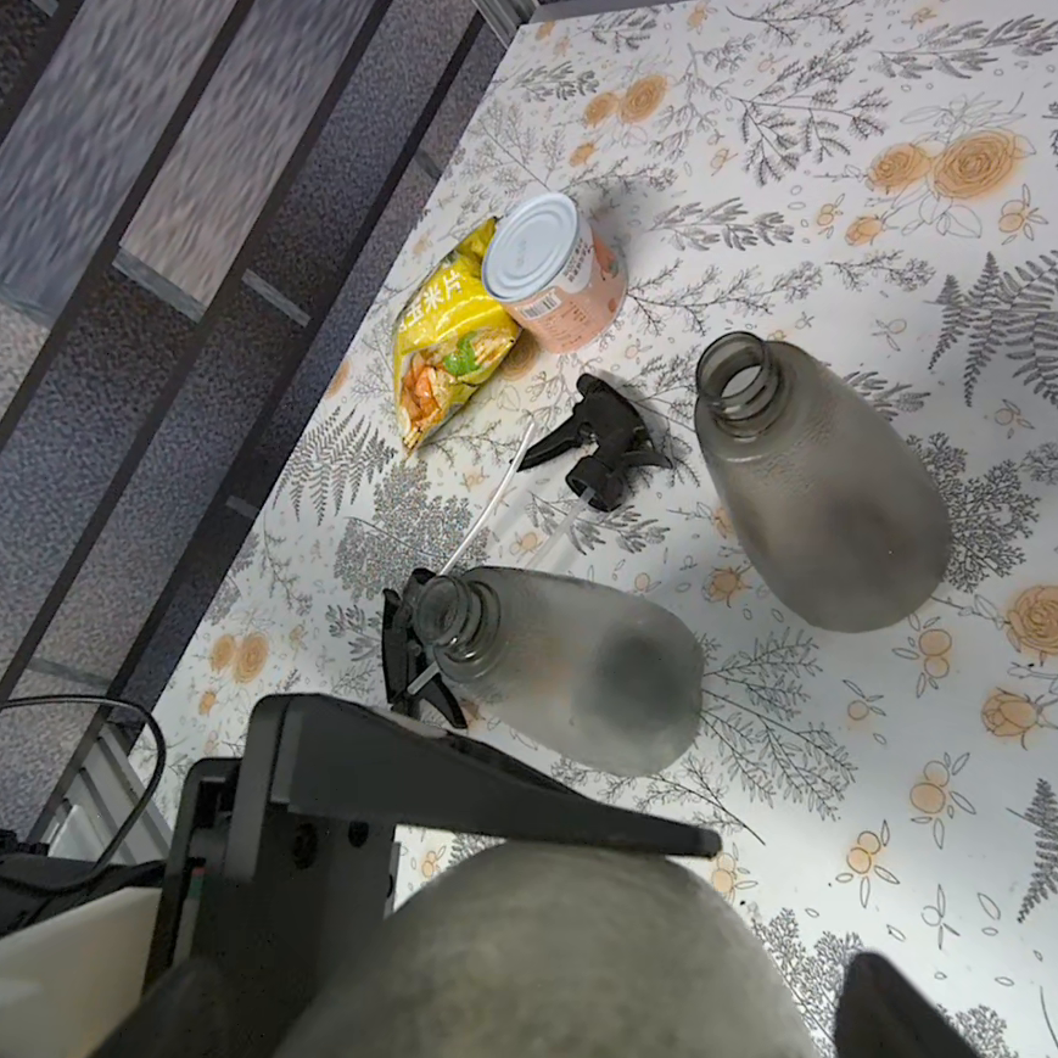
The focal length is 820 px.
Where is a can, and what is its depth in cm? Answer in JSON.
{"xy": [553, 274], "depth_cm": 49.6}
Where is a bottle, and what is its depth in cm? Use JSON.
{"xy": [829, 492], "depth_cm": 29.6}
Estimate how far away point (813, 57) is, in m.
0.514
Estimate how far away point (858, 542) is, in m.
0.318
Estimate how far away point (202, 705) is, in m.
0.656
